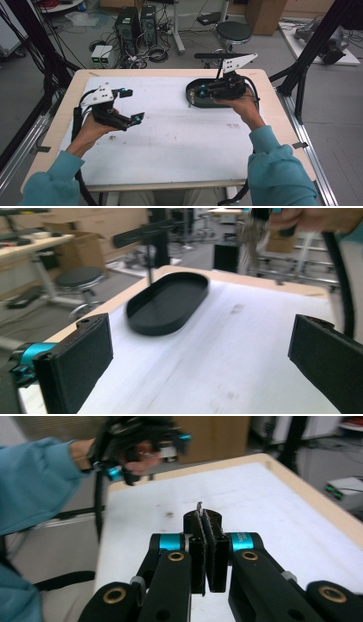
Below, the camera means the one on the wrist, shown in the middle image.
Find the distance between the tray @ [166, 300] and the camera. Round it. -> about 21 inches
Based on this photo, what's the distance between the spot at pixel [90, 262] and the tray @ [166, 300]? Round it. -> about 74 inches
What is the distance between the camera and the spot at pixel [90, 262]? Round it. -> about 81 inches
If I'm looking through this camera, how far away is the spot at pixel [157, 353]? Round it. -> about 14 inches
which is deeper the spot at pixel [205, 390] or the spot at pixel [15, 260] -> the spot at pixel [15, 260]
